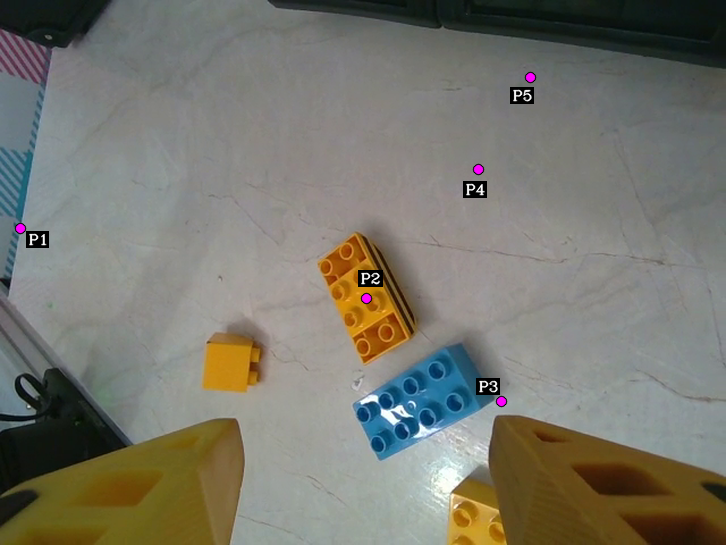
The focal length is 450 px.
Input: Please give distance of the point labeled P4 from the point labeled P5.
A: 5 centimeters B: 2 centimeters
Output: A
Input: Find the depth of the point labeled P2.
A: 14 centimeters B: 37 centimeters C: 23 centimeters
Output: C
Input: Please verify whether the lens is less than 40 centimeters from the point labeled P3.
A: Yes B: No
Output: A
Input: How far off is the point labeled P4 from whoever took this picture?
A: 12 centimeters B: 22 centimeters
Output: B
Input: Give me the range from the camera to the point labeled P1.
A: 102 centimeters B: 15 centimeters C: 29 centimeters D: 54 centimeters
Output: D
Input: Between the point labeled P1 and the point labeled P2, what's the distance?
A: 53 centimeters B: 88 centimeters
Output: A
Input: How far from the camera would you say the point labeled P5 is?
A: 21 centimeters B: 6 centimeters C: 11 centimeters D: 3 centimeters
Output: A
